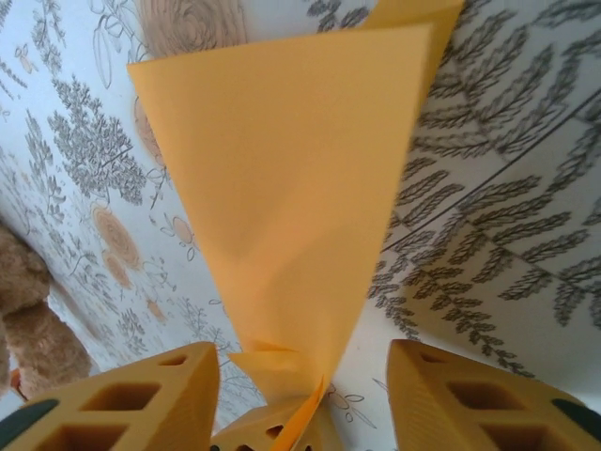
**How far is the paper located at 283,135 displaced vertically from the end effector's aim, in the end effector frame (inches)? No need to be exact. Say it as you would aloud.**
up by two inches

